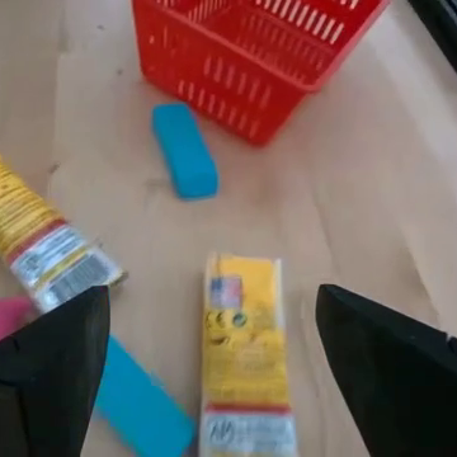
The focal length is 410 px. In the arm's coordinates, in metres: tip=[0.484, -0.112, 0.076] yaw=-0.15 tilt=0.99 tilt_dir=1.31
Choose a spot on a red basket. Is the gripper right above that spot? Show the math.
Red basket: at (238, 55)
Spot straight below the gripper: (169, 377)
Error right in the picture ≈ 0.021 m
Error up in the picture ≈ 0.131 m
Picture right, in the arm's axes = (cos(yaw), sin(yaw)) = (cos(-0.15), sin(-0.15)) = (0.989, -0.149)
Picture up, in the arm's axes = (-sin(yaw), cos(yaw)) = (0.149, 0.989)
Move = error right × picture right + error up × picture up = 0.021 × (0.989, -0.149) + 0.131 × (0.149, 0.989) = (0.040, 0.126) m
Target = tip + move = (0.484, -0.112) + (0.040, 0.126) = (0.524, 0.014) m
Distance to move = √(0.040² + 0.126²) = 0.132 m
Lined up (within 0.02 m)? 0.132 ≥ 0.02, so no
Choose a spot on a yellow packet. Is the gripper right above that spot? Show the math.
Yellow packet: at (245, 424)
Spot straight below the gripper: (169, 377)
Error right in the picture ≈ 0.022 m
Error up in the picture ≈ -0.021 m
Picture right, in the arm's axes = (cos(yaw), sin(yaw)) = (cos(-0.15), sin(-0.15)) = (0.989, -0.149)
Picture up, in the arm's axes = (-sin(yaw), cos(yaw)) = (0.149, 0.989)
Move = error right × picture right + error up × picture up = 0.022 × (0.989, -0.149) + (-0.021) × (0.149, 0.989) = (0.019, -0.024) m
Target = tip + move = (0.484, -0.112) + (0.019, -0.024) = (0.503, -0.136) m
Distance to move = √(0.019² + (-0.024)²) = 0.031 m
Lined up (within 0.02 m)? 0.031 ≥ 0.02, so no
